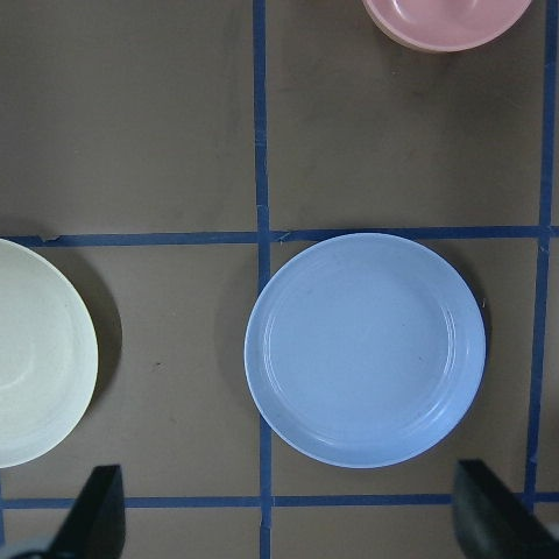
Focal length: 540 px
Operator: Give the lateral move that would center the gripper on the pink plate seen at (434, 26). Report lengths in cm. Return JSON. Count right as positive.
Robot: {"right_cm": 14.0}
Operator: tcp to the pink plate seen at (434, 26) along the approach axis, how far
Report lengths in cm. Return JSON.
Robot: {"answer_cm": 30.2}
